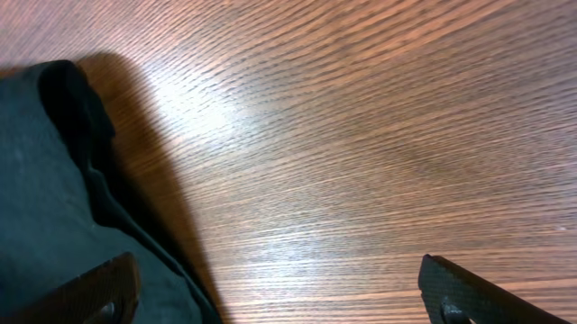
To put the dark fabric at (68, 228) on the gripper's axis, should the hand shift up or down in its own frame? Down.
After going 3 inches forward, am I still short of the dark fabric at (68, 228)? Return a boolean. True
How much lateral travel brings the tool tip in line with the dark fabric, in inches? 7.0 inches left.
